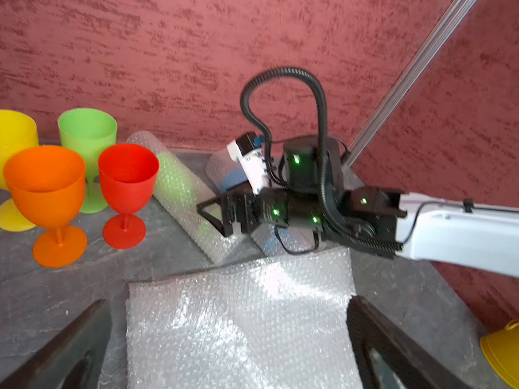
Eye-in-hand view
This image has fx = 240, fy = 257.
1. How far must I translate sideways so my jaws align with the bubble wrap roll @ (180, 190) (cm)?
left by 9.4 cm
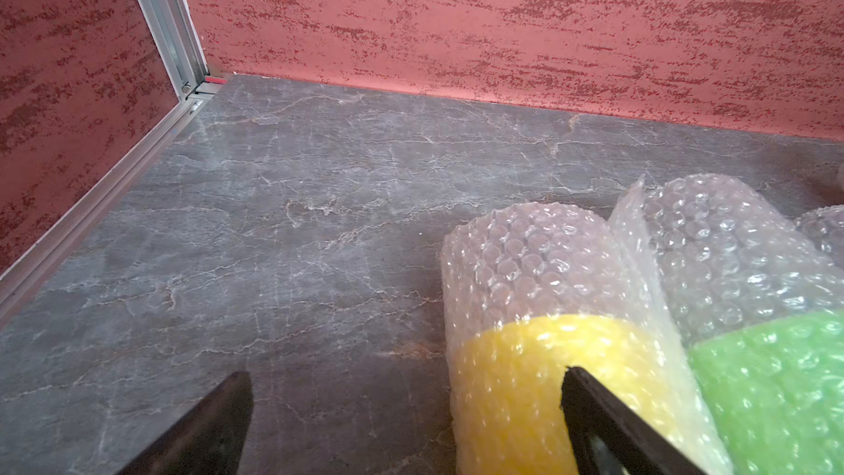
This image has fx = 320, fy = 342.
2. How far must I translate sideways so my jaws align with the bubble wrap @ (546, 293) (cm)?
right by 5.4 cm
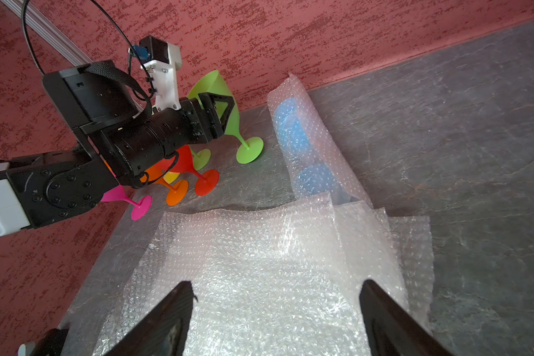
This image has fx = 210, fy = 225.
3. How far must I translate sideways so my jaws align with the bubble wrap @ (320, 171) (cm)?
right by 6.4 cm
